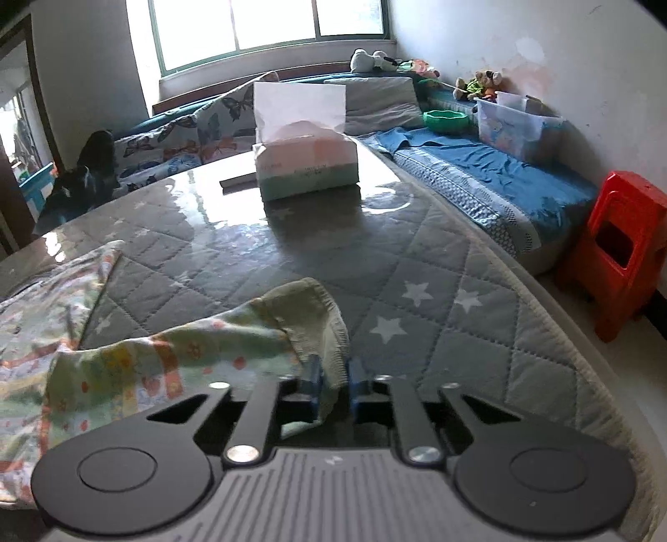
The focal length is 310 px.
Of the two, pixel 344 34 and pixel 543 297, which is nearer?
pixel 543 297

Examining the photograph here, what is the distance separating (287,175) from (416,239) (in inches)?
6.43

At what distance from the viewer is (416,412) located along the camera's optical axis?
73 millimetres

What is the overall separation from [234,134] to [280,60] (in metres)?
1.07

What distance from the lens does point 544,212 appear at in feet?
2.76

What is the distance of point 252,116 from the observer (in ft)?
5.13

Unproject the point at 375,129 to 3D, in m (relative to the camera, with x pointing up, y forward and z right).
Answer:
(0.938, 1.629, 0.246)

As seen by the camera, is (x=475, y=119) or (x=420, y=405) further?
(x=475, y=119)

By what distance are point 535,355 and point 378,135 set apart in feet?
5.43

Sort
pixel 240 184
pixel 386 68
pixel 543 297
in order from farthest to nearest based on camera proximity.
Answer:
1. pixel 386 68
2. pixel 240 184
3. pixel 543 297

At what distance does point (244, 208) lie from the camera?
1.133 feet

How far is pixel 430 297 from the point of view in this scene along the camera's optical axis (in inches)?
8.25

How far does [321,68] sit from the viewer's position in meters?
1.86

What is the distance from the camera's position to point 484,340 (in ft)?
0.58

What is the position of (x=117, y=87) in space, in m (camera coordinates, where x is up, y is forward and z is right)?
(1.315, 1.315, -1.410)

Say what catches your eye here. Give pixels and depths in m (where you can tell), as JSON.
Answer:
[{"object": "red stool", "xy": [617, 250]}, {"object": "cushioned bench", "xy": [480, 167], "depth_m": 1.114}, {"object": "tissue box", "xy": [307, 163], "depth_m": 0.326}]

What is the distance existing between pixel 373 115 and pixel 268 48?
1273mm

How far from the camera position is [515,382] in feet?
0.50
